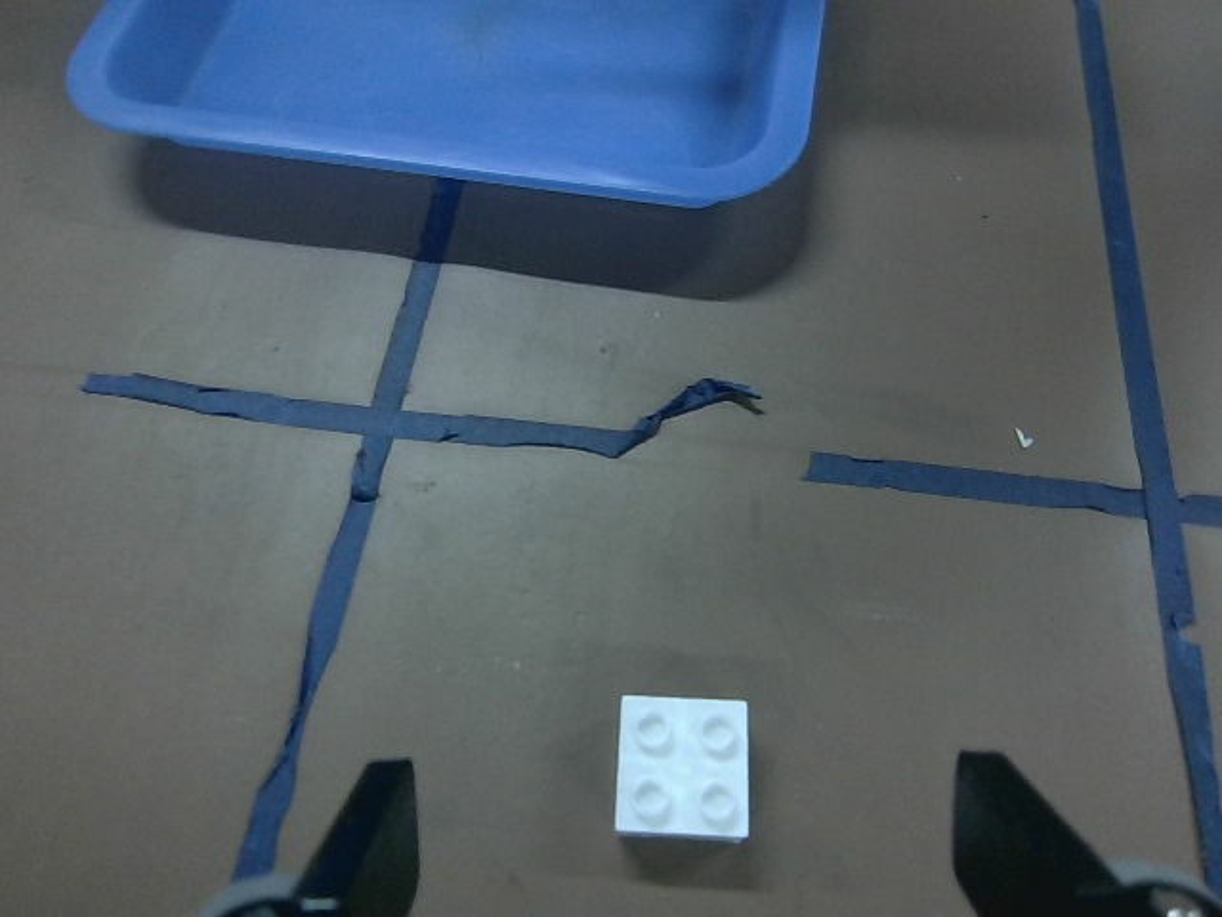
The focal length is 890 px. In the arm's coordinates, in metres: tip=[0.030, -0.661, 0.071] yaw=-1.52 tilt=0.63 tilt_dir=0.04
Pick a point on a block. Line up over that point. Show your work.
Block: at (680, 778)
Going straight down, the gripper lands at: (667, 822)
Error right in the image ~ 0.004 m
Error up in the image ~ 0.010 m
Image right, in the arm's axes = (cos(yaw), sin(yaw)) = (cos(-1.52), sin(-1.52)) = (0.051, -0.999)
Image up, in the arm's axes = (-sin(yaw), cos(yaw)) = (0.999, 0.051)
Move = error right * image right + error up * image up = 0.004 * (0.051, -0.999) + 0.010 * (0.999, 0.051) = (0.010, -0.003) m
Goal = tip + move = (0.030, -0.661) + (0.010, -0.003) = (0.040, -0.664) m
Distance to move = sqrt(0.010**2 + (-0.003)**2) = 0.010 m
Already lined up (within 0.02 m)? 0.010 < 0.02, so yes
